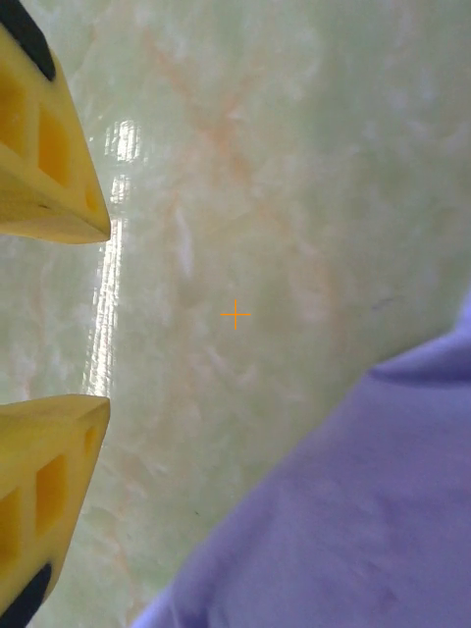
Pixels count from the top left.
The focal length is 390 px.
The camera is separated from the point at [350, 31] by 142 mm.
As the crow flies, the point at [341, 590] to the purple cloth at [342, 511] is 42 mm.
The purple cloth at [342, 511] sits 175 mm from the camera.
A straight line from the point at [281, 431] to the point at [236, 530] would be 59 mm long.
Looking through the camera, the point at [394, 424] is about 163 mm away.
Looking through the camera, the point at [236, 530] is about 189 mm away.
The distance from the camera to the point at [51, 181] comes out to 65 mm.
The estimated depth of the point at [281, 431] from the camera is 175 mm.
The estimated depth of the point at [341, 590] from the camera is 182 mm.
